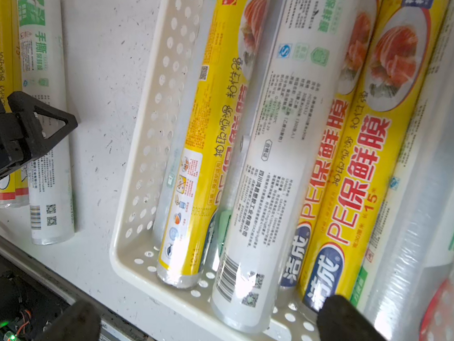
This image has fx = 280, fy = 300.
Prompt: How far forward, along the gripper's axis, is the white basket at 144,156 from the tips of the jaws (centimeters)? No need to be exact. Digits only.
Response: 16

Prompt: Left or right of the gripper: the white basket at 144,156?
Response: left

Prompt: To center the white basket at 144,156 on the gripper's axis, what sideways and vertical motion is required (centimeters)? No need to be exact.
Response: left by 5, down by 2

